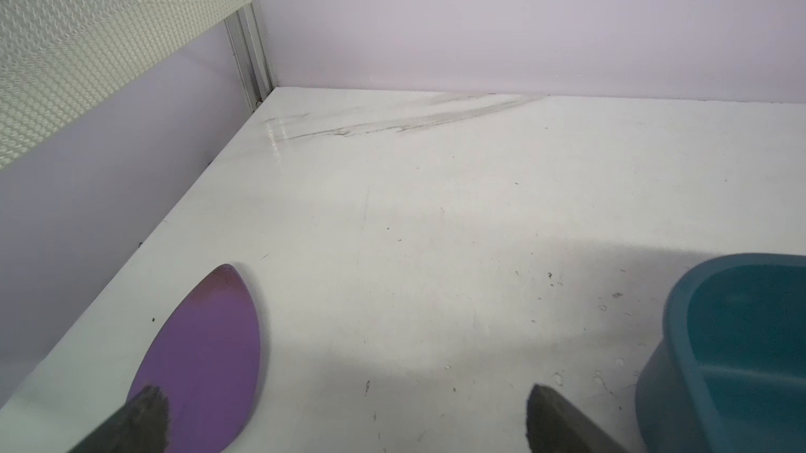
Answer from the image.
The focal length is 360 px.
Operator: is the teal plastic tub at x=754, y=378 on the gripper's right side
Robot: Yes.
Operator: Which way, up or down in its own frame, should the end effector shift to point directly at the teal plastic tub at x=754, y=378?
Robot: Down.
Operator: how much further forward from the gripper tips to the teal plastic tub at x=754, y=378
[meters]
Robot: 0.049 meters.
